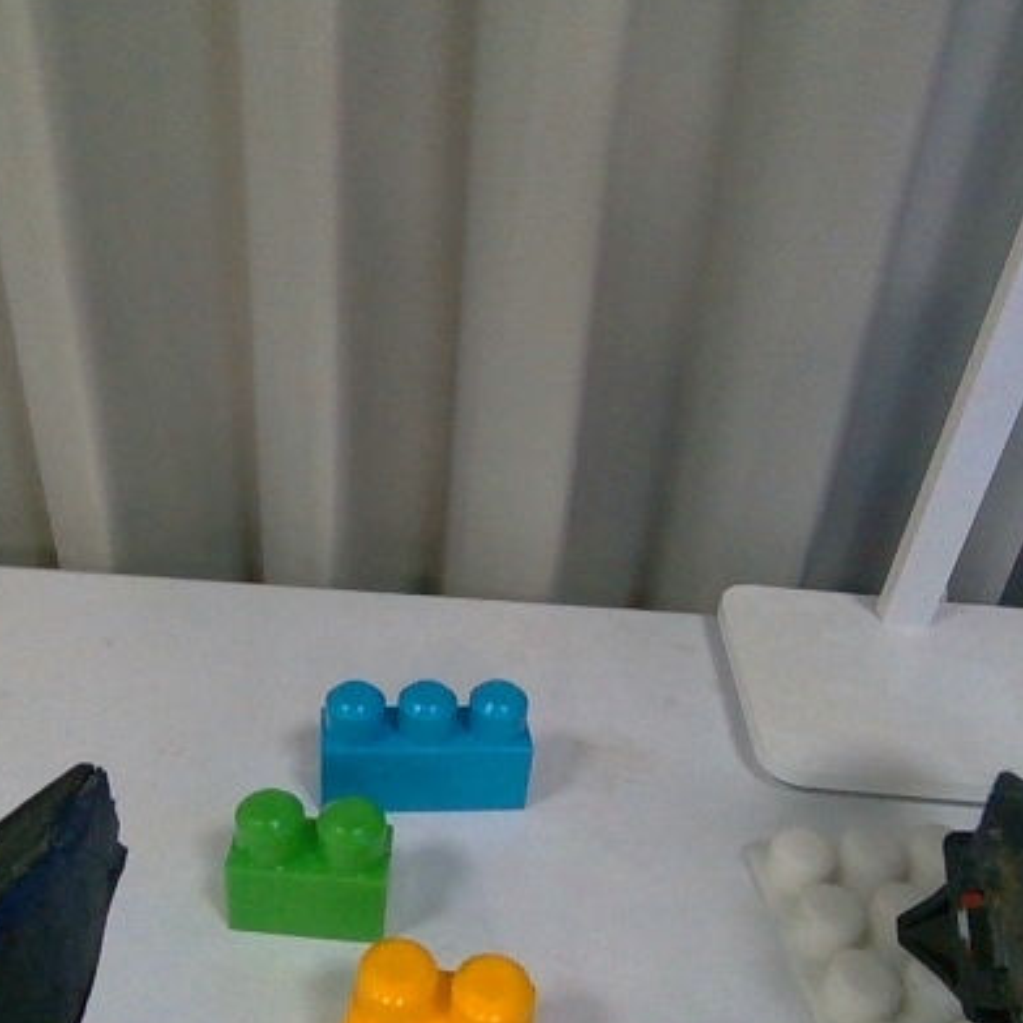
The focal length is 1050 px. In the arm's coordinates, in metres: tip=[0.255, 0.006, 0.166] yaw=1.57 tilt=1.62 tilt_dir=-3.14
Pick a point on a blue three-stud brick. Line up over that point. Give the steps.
Blue three-stud brick: pixel (429, 747)
Where the gripper would land: below the image
Error right in the image ≈ -0.007 m
Error up in the image ≈ 0.309 m
Image right, in the arm's axes = (cos(yaw), sin(yaw)) = (cos(1.57), sin(1.57)) = (0.001, 1.000)
Image up, in the arm's axes = (-sin(yaw), cos(yaw)) = (-1.000, 0.001)
Move = error right × image right + error up × image up = -0.007 × (0.001, 1.000) + 0.309 × (-1.000, 0.001) = (-0.309, -0.007) m
Goal = tip + move = (0.255, 0.006) + (-0.309, -0.007) = (-0.054, -0.001) m
Distance to move = √((-0.309)² + (-0.007)²) = 0.309 m
Lined up before moving (within 0.02 m)? 0.309 ≥ 0.02, so no
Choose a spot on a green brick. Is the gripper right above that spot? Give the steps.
Green brick: pixel (306, 870)
Where the gripper would land: below the image
Error right in the image ≈ -0.055 m
Error up in the image ≈ 0.233 m
Image right, in the arm's axes = (cos(yaw), sin(yaw)) = (cos(1.57), sin(1.57)) = (0.001, 1.000)
Image up, in the arm's axes = (-sin(yaw), cos(yaw)) = (-1.000, 0.001)
Move = error right × image right + error up × image up = -0.055 × (0.001, 1.000) + 0.233 × (-1.000, 0.001) = (-0.233, -0.055) m
Goal = tip + move = (0.255, 0.006) + (-0.233, -0.055) = (0.022, -0.049) m
Distance to move = √((-0.233)² + (-0.055)²) = 0.239 m
Lined up (within 0.02 m)? 0.239 ≥ 0.02, so no
